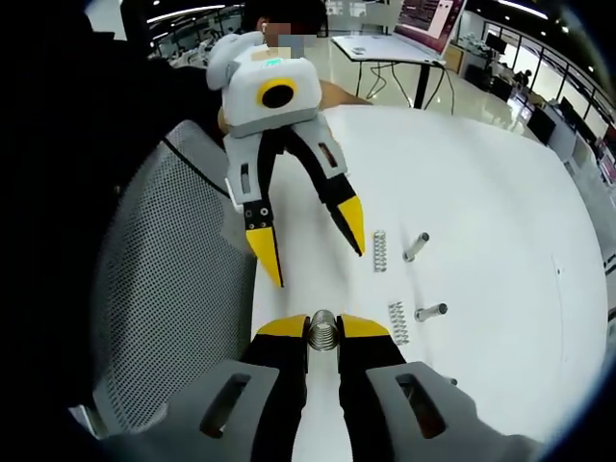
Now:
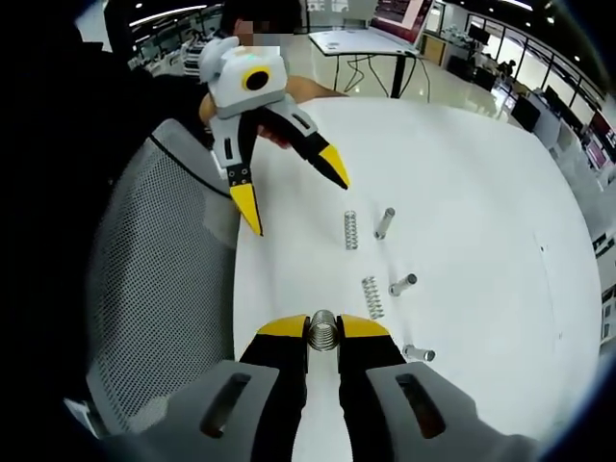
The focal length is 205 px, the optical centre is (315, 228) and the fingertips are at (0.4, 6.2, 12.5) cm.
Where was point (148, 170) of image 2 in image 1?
[162, 177]
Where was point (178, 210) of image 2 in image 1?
[195, 221]
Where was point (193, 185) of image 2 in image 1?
[212, 194]
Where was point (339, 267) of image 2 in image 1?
[366, 289]
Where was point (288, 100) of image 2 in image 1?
[320, 121]
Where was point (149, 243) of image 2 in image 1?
[161, 254]
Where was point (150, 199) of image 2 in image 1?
[164, 209]
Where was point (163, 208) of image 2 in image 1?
[178, 219]
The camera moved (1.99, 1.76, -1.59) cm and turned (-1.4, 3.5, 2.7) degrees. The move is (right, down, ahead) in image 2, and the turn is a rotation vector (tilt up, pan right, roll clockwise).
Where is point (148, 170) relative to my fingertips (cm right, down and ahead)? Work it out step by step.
Same point in image 1: (162, 177)
Lens distortion: too large to triangulate
Depth ≈ 17.7 cm
Right of the camera ≈ -20.1 cm
Down from the camera ≈ -7.0 cm
Offset = (right, down, depth) - fingertips = (-20.1, -7.0, 17.7) - (0.4, 6.2, 12.5) = (-20.5, -13.2, 5.2) cm
Between the fingers? no
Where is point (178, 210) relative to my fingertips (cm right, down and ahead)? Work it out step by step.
Same point in image 1: (195, 221)
Lens distortion: too large to triangulate
Depth ≈ 22.0 cm
Right of the camera ≈ -17.7 cm
Down from the camera ≈ -2.4 cm
Offset = (right, down, depth) - fingertips = (-17.7, -2.4, 22.0) - (0.4, 6.2, 12.5) = (-18.1, -8.6, 9.5) cm
Between the fingers? no
